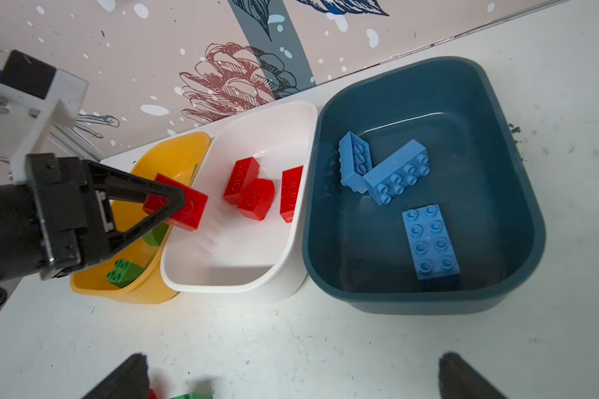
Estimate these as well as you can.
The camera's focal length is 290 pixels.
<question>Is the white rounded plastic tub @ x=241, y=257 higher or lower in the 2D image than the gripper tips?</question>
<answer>In the 2D image, the white rounded plastic tub @ x=241, y=257 appears higher than the gripper tips.</answer>
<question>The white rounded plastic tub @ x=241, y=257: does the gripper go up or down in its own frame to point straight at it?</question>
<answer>In the gripper frame, pointing straight at the white rounded plastic tub @ x=241, y=257 requires the gripper to move down.</answer>
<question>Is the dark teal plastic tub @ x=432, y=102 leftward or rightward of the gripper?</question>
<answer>I'm going with right.</answer>
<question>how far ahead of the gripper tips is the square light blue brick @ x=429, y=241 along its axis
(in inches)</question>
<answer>5.6 inches along the approach axis.</answer>
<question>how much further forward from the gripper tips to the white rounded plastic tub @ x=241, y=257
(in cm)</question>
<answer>22.6 centimeters.</answer>
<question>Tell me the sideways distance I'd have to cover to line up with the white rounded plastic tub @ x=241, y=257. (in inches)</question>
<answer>Roughly 2.4 inches left for the white rounded plastic tub @ x=241, y=257.</answer>
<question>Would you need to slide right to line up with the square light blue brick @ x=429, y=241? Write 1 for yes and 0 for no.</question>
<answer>1</answer>
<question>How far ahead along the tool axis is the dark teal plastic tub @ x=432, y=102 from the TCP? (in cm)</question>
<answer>28.2 centimeters more.</answer>
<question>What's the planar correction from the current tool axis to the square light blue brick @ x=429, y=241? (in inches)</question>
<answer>In the gripper's own frame, pointing the fingers straight at the square light blue brick @ x=429, y=241 calls for a shift of 4.6 inches right and 2.1 inches down.</answer>
